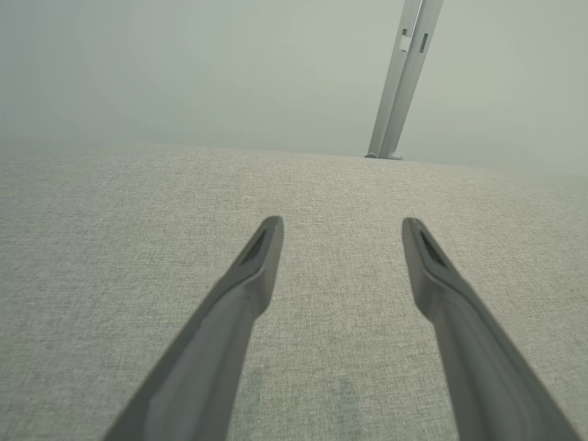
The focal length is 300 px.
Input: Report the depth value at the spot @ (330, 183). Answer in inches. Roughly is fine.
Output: About 12 inches
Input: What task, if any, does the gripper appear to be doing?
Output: None clear; it's open and holding nothing.
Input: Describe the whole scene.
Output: Two dark grey gripper fingers reach in from the bottom edge, open and empty, over a plain surface with a speckled, fabric-like texture. Behind it is a pale, greenish-grey backdrop. A silvery metal post with slots stands near the far edge, towards the upper right.
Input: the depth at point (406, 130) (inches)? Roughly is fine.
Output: About 26 inches
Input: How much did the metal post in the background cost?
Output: Can't tell from the photo.
